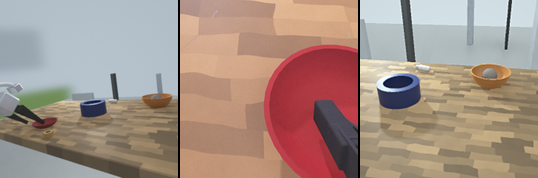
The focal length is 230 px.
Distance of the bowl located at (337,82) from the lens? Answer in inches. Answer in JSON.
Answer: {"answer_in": 6.2}
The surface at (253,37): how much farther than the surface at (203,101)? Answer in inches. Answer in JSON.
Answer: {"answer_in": 1.1}
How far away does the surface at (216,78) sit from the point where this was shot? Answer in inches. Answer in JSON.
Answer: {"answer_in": 6.0}
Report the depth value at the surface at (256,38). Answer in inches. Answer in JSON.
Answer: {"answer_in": 6.7}
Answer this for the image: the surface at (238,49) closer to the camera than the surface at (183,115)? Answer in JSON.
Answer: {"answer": false}
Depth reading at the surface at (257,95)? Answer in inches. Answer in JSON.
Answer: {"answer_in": 5.9}
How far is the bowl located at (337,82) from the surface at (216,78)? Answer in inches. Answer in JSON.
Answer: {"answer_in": 3.1}
